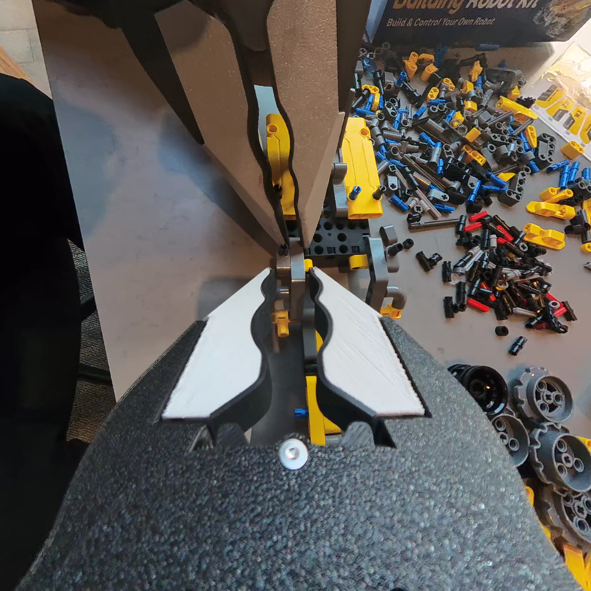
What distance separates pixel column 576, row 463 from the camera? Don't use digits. One hundred fifty-five millimetres
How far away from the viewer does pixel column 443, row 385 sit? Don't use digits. Seventy-one millimetres
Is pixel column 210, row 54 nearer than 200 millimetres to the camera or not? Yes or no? Yes
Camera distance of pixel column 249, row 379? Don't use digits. Seventy-two millimetres
